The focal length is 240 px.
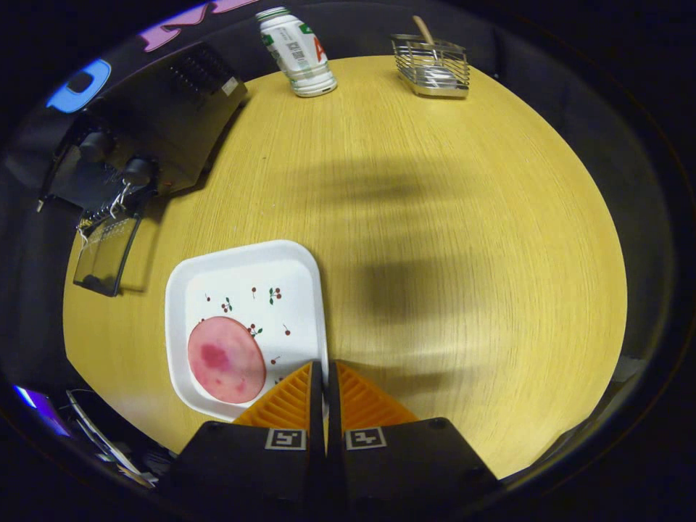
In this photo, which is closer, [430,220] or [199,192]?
[430,220]

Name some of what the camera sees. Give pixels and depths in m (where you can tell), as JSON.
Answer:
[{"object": "pink food disc", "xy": [225, 359], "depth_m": 0.159}, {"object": "toaster oven", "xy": [147, 138]}]

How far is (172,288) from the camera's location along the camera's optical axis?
18.0 cm

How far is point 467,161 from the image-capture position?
180 mm

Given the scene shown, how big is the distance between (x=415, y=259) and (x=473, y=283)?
0.047m

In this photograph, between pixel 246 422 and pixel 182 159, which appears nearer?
pixel 246 422

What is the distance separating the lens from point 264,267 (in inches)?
7.08

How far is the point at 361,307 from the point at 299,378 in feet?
0.227

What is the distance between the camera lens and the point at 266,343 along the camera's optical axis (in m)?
0.161

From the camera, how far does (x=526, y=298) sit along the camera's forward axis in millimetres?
141

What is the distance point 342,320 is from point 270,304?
56 mm

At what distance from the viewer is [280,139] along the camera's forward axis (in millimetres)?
228

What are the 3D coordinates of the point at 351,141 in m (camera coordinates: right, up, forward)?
(0.007, 0.135, 0.207)

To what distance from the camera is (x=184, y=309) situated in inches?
7.19

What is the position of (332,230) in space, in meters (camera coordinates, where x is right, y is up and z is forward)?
(-0.012, 0.028, 0.183)

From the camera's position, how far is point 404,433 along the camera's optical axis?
6.2cm

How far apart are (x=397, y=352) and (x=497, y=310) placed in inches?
3.18

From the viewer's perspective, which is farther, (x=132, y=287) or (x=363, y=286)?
(x=132, y=287)
